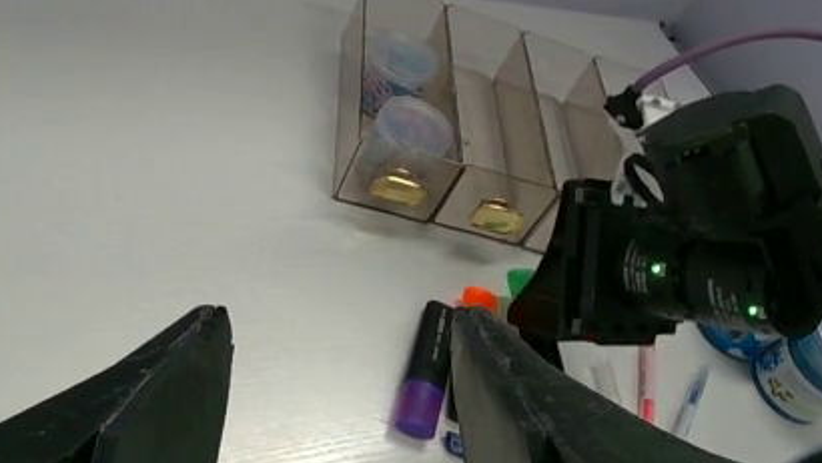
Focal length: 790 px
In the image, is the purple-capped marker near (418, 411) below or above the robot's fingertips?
Below.

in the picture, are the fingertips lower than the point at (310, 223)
Yes.

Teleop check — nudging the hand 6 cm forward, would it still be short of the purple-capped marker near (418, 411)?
Yes.

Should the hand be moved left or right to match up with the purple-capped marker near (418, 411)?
Right.

